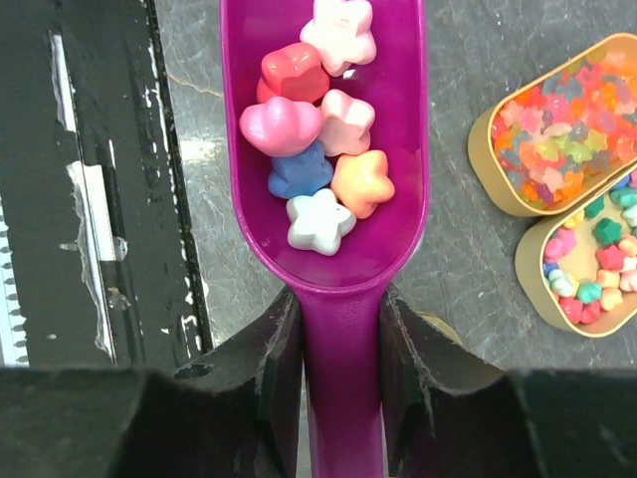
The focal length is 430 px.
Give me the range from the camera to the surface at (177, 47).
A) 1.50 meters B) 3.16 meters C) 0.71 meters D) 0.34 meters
D
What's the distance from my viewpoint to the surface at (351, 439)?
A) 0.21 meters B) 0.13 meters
B
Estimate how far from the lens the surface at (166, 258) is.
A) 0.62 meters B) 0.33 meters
B
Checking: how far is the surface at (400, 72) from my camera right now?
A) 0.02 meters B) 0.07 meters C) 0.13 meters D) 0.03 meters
C
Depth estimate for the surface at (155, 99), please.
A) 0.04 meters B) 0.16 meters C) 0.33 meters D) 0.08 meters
C
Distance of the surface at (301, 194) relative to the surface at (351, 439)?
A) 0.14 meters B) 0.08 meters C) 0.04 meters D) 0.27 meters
B
